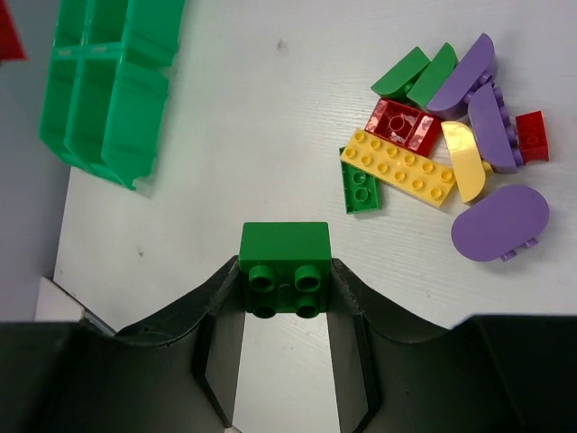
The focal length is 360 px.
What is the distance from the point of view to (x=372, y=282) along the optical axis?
0.32m

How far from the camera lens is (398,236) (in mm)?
310

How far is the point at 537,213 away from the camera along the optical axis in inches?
8.99

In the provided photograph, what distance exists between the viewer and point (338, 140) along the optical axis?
351 mm

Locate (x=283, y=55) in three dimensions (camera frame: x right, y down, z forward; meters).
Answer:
(-0.002, -0.179, 0.398)

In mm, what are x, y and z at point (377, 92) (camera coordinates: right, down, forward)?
(78, -104, 301)

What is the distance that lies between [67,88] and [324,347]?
0.60 m

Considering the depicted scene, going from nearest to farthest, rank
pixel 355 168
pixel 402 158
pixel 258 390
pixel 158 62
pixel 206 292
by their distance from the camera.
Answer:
pixel 206 292 < pixel 402 158 < pixel 355 168 < pixel 258 390 < pixel 158 62

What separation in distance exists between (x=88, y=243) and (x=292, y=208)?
0.45 m

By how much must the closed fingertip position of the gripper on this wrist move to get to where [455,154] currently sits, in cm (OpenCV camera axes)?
(12.5, -6.5, 11.1)

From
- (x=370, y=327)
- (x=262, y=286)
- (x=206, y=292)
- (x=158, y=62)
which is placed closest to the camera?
(x=370, y=327)

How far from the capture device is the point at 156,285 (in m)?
0.51

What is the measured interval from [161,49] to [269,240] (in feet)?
1.55

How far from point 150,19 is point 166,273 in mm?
346

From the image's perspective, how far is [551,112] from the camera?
0.826 ft

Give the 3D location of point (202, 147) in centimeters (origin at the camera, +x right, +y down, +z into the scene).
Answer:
(-10.9, -8.9, 46.8)

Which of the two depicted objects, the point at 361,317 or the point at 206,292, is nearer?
the point at 361,317

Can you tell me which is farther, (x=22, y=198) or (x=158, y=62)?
(x=22, y=198)

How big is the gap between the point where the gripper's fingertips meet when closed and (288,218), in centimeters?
23.1

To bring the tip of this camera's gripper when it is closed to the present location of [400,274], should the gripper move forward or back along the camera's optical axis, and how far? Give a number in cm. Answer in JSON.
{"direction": "forward", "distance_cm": 15.8}

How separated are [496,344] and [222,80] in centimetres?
47.3

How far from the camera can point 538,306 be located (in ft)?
0.82

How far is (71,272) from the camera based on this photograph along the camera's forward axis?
2.183 ft

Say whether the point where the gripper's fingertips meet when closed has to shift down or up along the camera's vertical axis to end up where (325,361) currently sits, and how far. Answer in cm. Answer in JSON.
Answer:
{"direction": "down", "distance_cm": 12.1}

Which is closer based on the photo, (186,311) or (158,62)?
(186,311)

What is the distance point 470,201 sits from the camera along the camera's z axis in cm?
25.7
